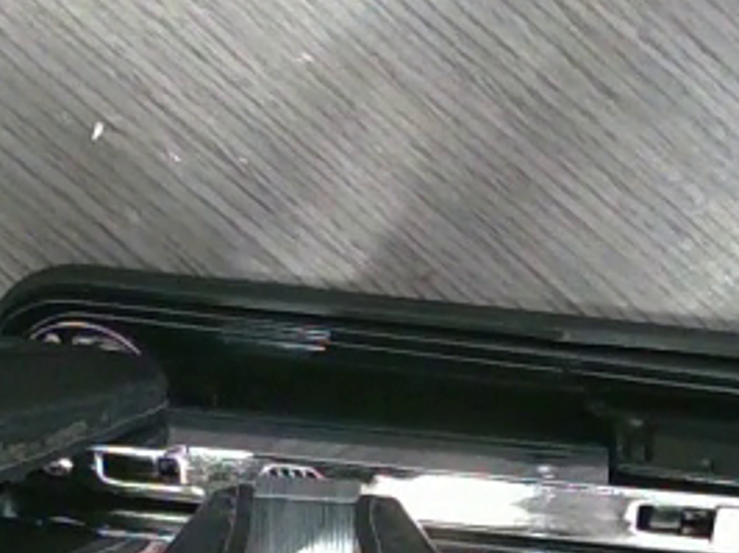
- From the camera, how far is the spot at x=295, y=159? Answer in meters. Answer in JSON.
- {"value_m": 0.175}
- The spot at x=315, y=307: more than 0.08 m from the lens or not? Answer in JSON.
- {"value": true}
- How far back from the lens is the spot at x=620, y=218? Answer in meters. Answer in JSON.
- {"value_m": 0.169}
- What's the z-distance of the spot at x=98, y=390 from the camera? Answer in meters. Answer in JSON.
- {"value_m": 0.154}
